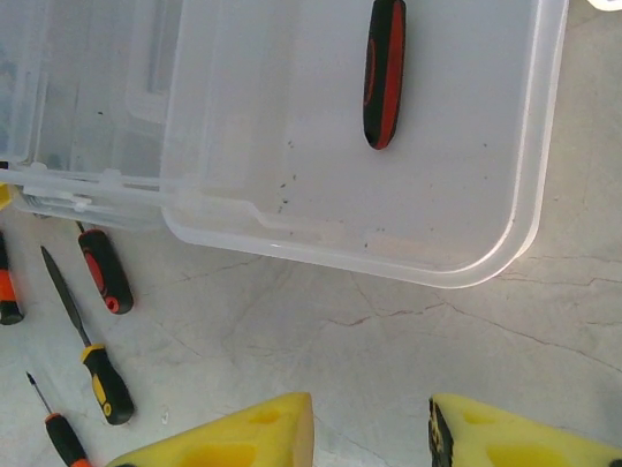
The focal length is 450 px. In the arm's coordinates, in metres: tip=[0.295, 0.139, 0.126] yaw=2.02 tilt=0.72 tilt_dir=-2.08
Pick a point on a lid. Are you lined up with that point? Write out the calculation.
Lid: pixel (272, 172)
Going straight down, the gripper lands at: (492, 353)
Error right in the image ≈ -0.117 m
Error up in the image ≈ 0.095 m
Image right, in the arm's axes = (cos(yaw), sin(yaw)) = (cos(2.02), sin(2.02)) = (-0.434, 0.901)
Image up, in the arm's axes = (-sin(yaw), cos(yaw)) = (-0.901, -0.434)
Move = error right · image right + error up · image up = -0.117 · (-0.434, 0.901) + 0.095 · (-0.901, -0.434) = (-0.035, -0.147) m
Goal = tip + move = (0.295, 0.139) + (-0.035, -0.147) = (0.260, -0.008) m
Length of the move = √((-0.035)² + (-0.147)²) = 0.151 m
Lined up (within 0.02 m)? 0.151 ≥ 0.02, so no
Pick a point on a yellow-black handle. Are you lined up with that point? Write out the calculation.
Yellow-black handle: pixel (108, 388)
Going straight down, the gripper lands at: (492, 353)
Error right in the image ≈ -0.251 m
Error up in the image ≈ -0.033 m
Image right, in the arm's axes = (cos(yaw), sin(yaw)) = (cos(2.02), sin(2.02)) = (-0.434, 0.901)
Image up, in the arm's axes = (-sin(yaw), cos(yaw)) = (-0.901, -0.434)
Move = error right · image right + error up · image up = -0.251 · (-0.434, 0.901) + (-0.033) · (-0.901, -0.434) = (0.139, -0.212) m
Goal = tip + move = (0.295, 0.139) + (0.139, -0.212) = (0.434, -0.073) m
Length of the move = √(0.139² + (-0.212)²) = 0.254 m
Lined up (within 0.02 m)? 0.254 ≥ 0.02, so no
